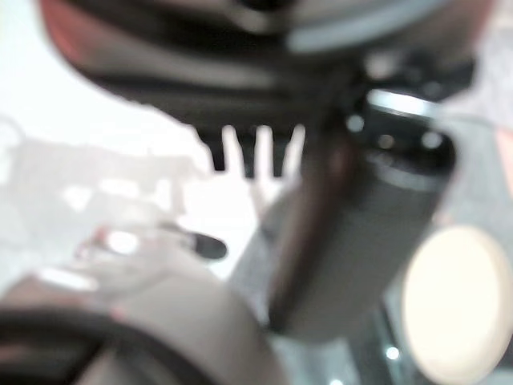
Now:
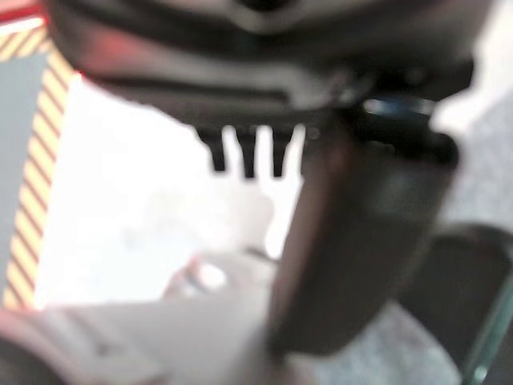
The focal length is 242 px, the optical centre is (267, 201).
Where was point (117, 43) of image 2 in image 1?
on the gripper
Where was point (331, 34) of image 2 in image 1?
on the gripper
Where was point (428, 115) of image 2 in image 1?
on the gripper
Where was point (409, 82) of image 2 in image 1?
on the gripper
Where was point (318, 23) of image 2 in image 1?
on the gripper
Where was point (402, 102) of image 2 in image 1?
on the gripper
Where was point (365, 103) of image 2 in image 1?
on the gripper
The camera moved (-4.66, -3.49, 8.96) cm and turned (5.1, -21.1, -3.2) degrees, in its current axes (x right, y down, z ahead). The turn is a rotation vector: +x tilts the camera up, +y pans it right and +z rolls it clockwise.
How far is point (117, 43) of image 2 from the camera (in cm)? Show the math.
In image 1: it moves with the camera, so can't triangulate
Depth by eye ≈ 3.9 cm
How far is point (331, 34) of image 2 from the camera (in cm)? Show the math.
In image 1: it moves with the camera, so can't triangulate
Depth by eye ≈ 3.8 cm
